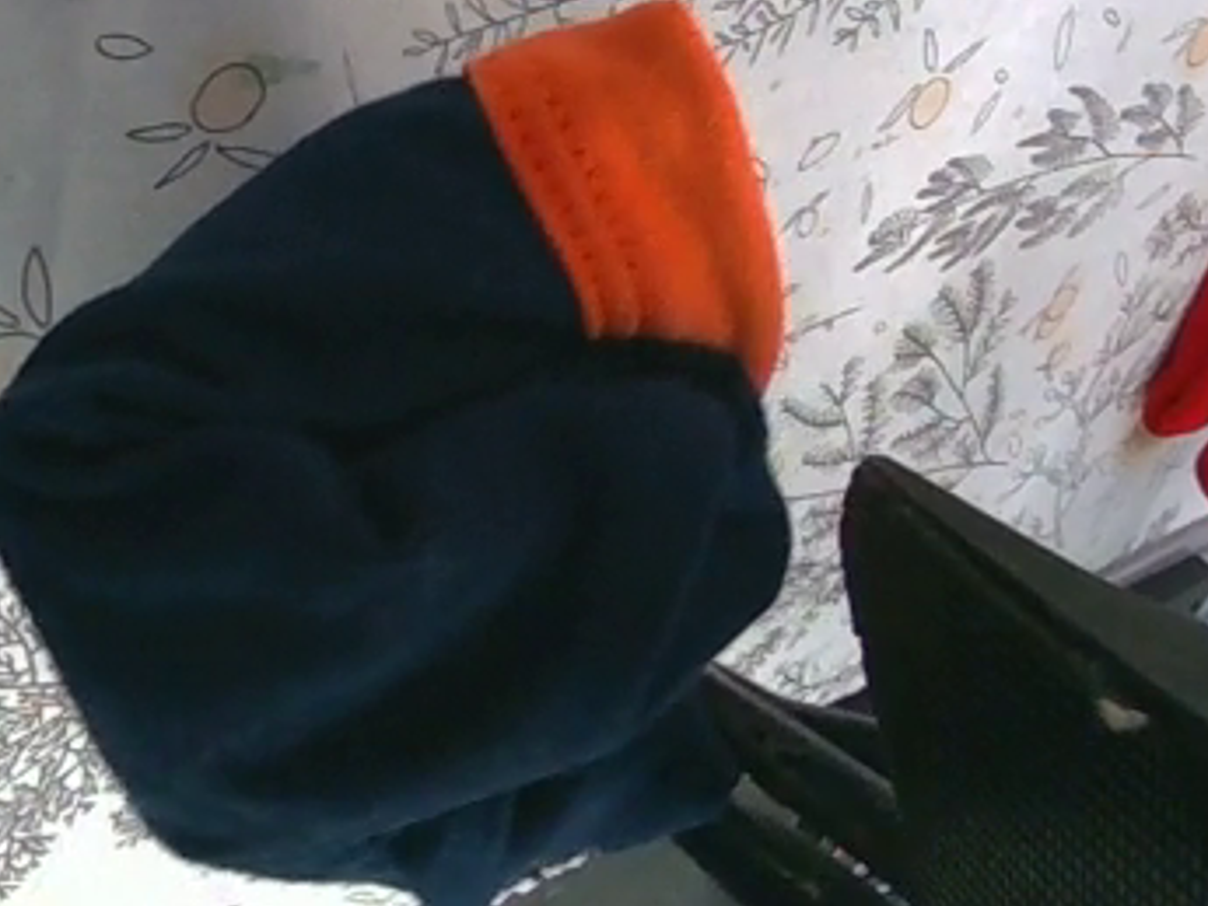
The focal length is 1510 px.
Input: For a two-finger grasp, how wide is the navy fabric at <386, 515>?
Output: I'd say 5.7 centimetres.
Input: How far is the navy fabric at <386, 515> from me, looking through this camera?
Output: 11.5 centimetres.
